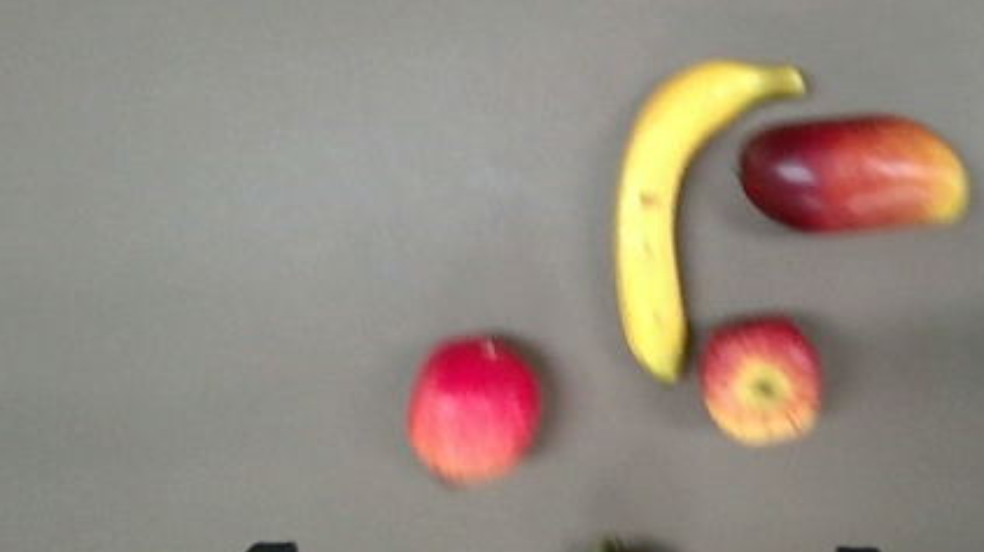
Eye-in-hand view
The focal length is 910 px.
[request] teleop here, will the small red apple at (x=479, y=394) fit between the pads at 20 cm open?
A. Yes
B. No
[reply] A
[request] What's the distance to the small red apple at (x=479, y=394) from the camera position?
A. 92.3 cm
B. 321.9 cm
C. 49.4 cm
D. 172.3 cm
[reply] C
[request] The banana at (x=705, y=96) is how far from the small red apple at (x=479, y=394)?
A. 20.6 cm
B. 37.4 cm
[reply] A
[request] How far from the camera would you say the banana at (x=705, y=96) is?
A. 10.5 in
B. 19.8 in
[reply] B
